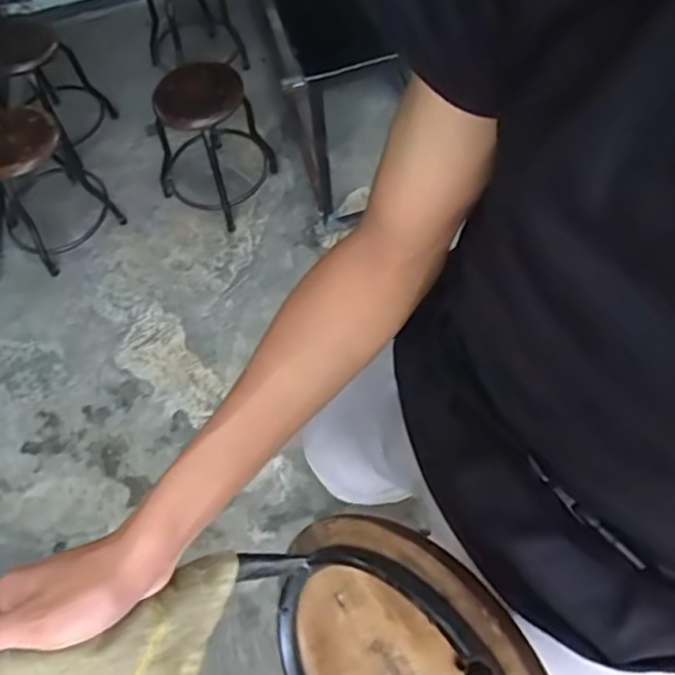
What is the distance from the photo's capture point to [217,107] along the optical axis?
1.480 meters

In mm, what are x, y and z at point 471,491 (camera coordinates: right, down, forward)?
(90, 104, 440)

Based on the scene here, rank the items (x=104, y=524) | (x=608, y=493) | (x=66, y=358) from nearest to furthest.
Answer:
(x=608, y=493) → (x=104, y=524) → (x=66, y=358)

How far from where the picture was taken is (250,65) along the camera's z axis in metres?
2.169

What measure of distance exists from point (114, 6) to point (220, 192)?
3.800ft

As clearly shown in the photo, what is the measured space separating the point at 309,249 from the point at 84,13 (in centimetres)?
148.7

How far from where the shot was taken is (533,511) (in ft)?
1.337

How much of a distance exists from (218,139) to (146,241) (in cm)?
41.2

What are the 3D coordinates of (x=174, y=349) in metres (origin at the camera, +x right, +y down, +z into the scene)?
(-0.447, 0.029, 1.585)

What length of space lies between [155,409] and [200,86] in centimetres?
88.5

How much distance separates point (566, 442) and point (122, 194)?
174.6cm

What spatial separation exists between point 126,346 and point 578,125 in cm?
151.8

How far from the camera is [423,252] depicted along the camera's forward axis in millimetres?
406

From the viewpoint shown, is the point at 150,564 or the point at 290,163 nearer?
the point at 150,564

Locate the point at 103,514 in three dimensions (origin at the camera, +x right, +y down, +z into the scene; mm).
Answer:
(-554, 411, 1395)

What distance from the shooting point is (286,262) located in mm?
1758

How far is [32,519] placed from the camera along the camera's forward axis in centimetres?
136.4

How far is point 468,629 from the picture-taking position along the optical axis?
1.360 feet

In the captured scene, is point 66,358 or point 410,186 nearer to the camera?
point 410,186

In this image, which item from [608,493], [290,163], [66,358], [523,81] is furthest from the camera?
[290,163]

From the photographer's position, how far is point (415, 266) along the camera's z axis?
41.1cm

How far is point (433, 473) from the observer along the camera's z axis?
0.464 meters

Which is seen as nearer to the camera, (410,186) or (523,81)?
(523,81)
